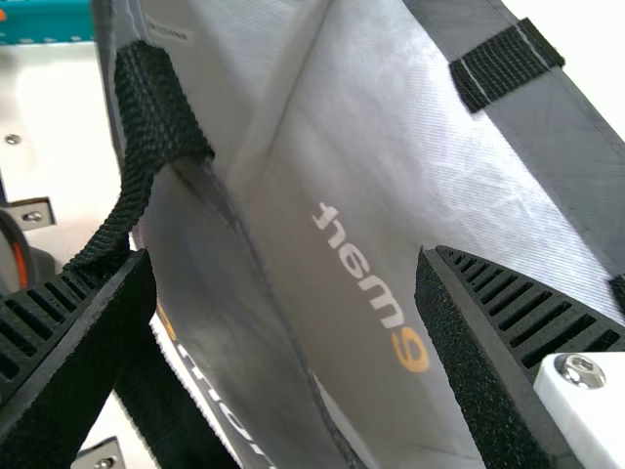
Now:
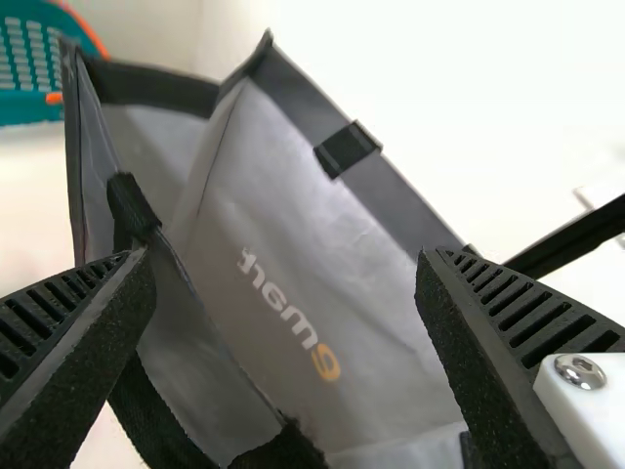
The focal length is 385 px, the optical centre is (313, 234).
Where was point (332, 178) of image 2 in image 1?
[473, 110]
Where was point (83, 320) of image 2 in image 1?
on the gripper
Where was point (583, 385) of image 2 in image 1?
on the gripper
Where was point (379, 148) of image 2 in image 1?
[559, 65]
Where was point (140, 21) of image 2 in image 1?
out of view
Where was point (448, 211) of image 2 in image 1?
hidden
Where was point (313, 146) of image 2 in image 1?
[449, 59]
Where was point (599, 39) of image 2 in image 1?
out of view
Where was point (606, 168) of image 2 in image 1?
out of view
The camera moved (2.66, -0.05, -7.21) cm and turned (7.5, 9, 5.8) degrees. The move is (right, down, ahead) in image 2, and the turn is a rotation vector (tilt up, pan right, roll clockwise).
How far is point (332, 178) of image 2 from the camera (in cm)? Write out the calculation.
In image 1: (473, 110)
Lens distortion: small
With the camera's turn undone = (473, 110) rotated by (-7.5, -9, -5.8) degrees = (392, 157)
Disparity in x = 392 - 332 = 60 px
Pixels from centre = 392 - 313 = 79 px
Depth = (focal length · move right - pixels from centre · move ahead) / disparity = (385 · 2.66 - 79 · (-7.21)) / 60 = (1024.1 - (-569.59)) / 60 = 1593.69 / 60 = 26.6 cm
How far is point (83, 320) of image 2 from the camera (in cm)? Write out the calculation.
In image 1: it moves with the camera, so can't triangulate
Depth by eye ≈ 8.0 cm
